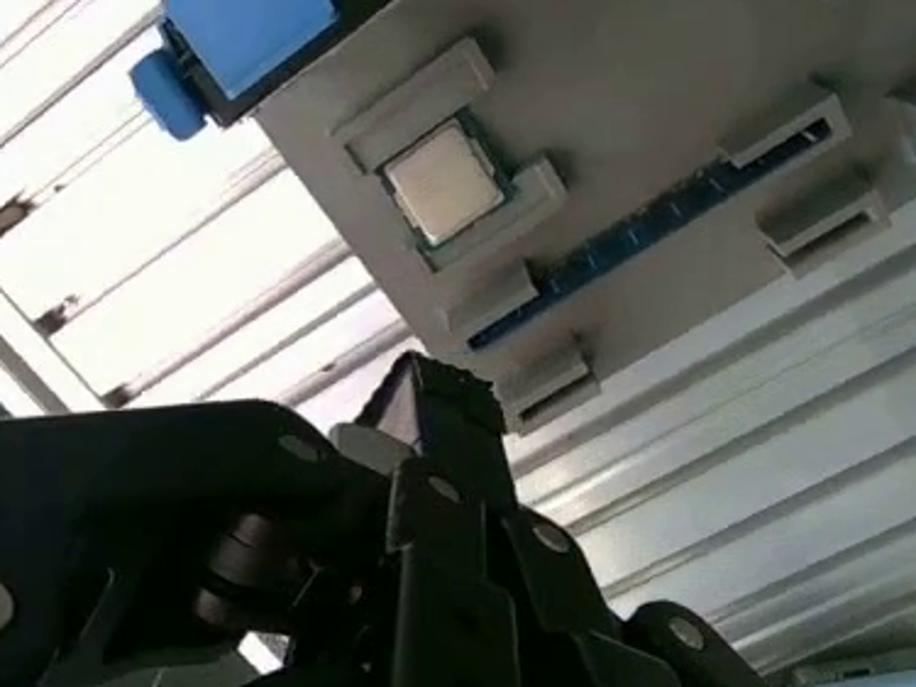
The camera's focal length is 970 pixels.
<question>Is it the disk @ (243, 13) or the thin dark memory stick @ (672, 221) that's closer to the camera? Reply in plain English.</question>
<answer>That would be the disk.</answer>
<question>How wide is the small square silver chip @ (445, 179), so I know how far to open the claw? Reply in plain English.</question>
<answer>3.2 centimeters</answer>
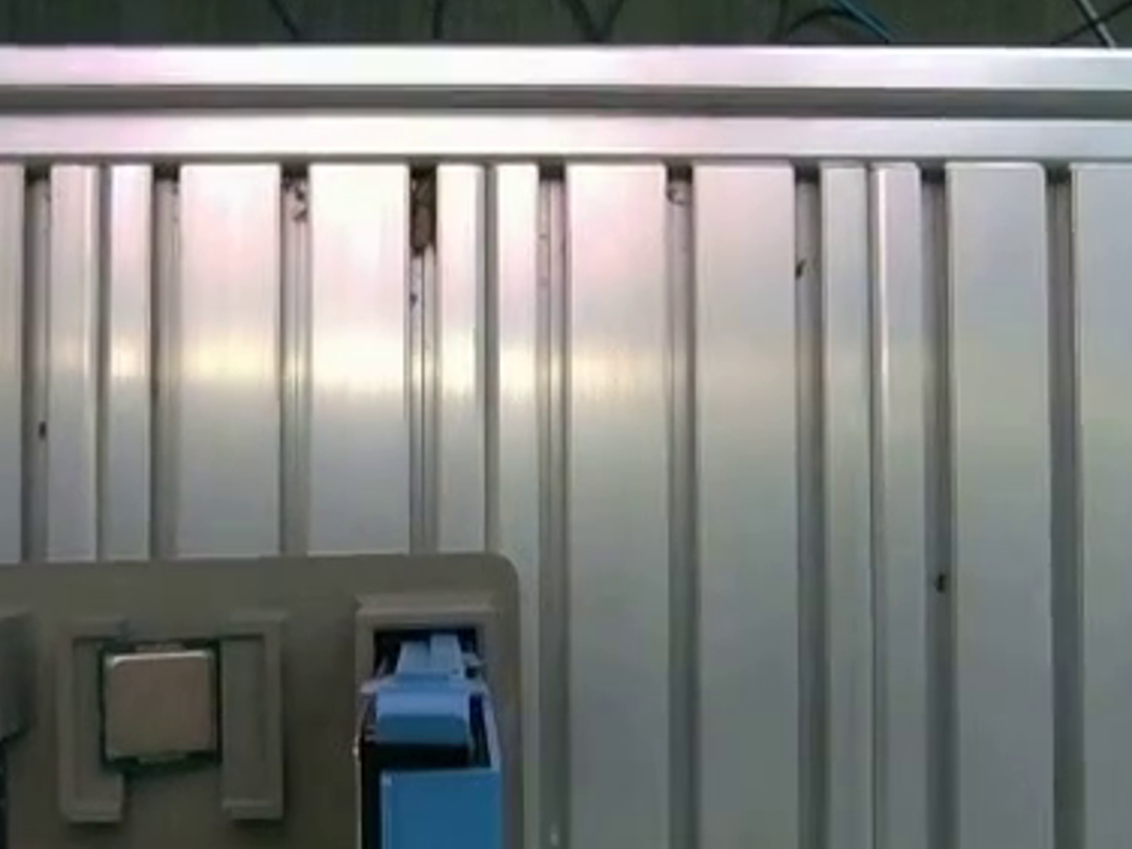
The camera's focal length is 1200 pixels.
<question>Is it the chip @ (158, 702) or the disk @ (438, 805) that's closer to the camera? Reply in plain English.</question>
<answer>That would be the disk.</answer>
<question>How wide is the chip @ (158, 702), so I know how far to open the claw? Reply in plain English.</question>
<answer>3.3 centimeters</answer>
